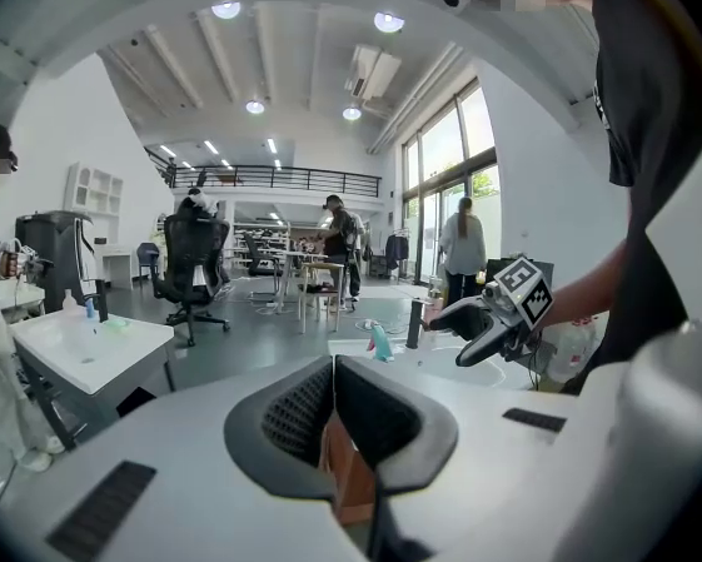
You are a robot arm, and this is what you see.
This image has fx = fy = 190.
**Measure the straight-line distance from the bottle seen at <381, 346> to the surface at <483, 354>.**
roughly 0.17 metres

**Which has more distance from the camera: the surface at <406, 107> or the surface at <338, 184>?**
the surface at <338, 184>

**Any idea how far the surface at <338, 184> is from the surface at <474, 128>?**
roughly 4.46 metres

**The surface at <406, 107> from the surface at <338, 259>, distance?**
roughly 4.84 metres

